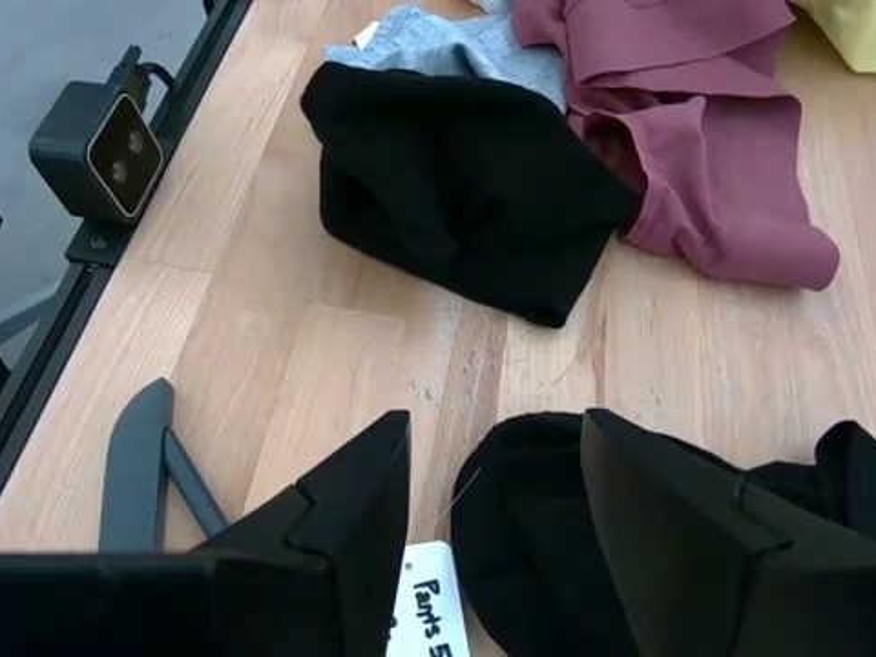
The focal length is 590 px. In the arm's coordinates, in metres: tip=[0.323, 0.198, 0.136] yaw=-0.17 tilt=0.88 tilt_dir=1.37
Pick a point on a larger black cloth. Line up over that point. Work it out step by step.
Larger black cloth: pixel (535, 530)
Spot straight below the gripper: (453, 544)
Gap right in the image ≈ 0.028 m
Gap up in the image ≈ 0.003 m
Image right, in the arm's axes = (cos(yaw), sin(yaw)) = (cos(-0.17), sin(-0.17)) = (0.986, -0.169)
Image up, in the arm's axes = (-sin(yaw), cos(yaw)) = (0.169, 0.986)
Move = gap right * image right + gap up * image up = 0.028 * (0.986, -0.169) + 0.003 * (0.169, 0.986) = (0.028, -0.002) m
Goal = tip + move = (0.323, 0.198) + (0.028, -0.002) = (0.351, 0.196) m
Length of the move = sqrt(0.028^2 + (-0.002)^2) = 0.028 m
Lined up before the move (within 0.02 m)? 0.028 >= 0.02, so no
